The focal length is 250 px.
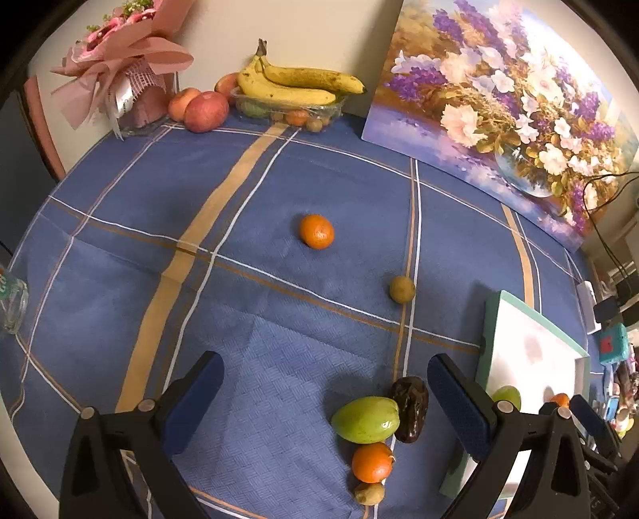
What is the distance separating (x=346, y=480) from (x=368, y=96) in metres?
0.55

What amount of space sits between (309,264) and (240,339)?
0.09m

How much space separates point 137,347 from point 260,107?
0.38 metres

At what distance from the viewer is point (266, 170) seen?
0.28 metres

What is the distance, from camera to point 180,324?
18.6 centimetres

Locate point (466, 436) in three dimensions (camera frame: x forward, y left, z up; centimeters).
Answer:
(6.6, -5.3, -5.8)

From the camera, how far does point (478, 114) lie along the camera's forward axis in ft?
0.86

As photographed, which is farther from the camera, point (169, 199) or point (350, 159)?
point (350, 159)

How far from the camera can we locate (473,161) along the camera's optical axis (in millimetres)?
324

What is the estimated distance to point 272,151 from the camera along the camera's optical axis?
0.30 meters

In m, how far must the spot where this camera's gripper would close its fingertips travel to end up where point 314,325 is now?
0.08

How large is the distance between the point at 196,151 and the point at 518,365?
0.52 m

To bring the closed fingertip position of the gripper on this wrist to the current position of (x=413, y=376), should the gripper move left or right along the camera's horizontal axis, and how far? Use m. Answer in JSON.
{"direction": "right", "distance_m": 0.075}

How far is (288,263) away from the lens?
0.23m

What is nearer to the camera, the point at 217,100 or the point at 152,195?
the point at 152,195

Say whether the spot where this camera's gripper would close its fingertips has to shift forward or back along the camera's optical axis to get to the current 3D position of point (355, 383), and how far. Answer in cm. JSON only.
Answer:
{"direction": "forward", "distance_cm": 6.0}

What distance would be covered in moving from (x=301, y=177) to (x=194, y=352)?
9.02 inches

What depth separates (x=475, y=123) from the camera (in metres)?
0.27

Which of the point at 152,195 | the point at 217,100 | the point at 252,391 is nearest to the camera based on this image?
the point at 252,391

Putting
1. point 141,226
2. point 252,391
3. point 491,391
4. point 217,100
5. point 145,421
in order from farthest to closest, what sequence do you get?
1. point 217,100
2. point 141,226
3. point 491,391
4. point 252,391
5. point 145,421

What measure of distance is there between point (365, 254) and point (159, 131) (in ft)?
1.39

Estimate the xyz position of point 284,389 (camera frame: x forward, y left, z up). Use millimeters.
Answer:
(180, 31, -86)

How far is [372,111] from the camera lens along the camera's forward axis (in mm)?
312

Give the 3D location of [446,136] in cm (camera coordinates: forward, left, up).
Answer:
(30.9, -19.9, 23.3)

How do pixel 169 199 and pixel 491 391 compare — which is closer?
pixel 491 391

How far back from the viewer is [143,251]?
0.21 meters

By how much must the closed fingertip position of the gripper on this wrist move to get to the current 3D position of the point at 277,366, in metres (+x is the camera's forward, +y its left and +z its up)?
(0.056, 0.036, -0.035)
